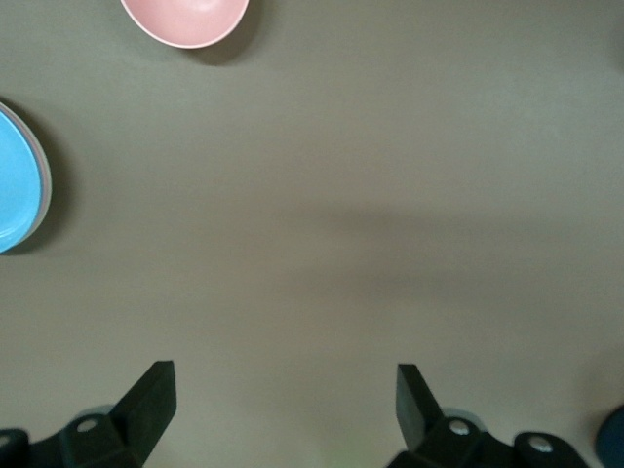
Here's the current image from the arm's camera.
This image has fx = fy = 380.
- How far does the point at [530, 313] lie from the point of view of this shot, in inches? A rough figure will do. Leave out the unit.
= 22
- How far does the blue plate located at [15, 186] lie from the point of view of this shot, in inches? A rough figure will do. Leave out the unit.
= 18
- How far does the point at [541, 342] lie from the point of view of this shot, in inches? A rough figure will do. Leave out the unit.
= 23
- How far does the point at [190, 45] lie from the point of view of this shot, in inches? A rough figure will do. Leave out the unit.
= 16
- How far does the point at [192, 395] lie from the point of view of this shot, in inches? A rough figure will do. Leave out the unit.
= 23
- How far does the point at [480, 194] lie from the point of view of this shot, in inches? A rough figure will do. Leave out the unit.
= 20
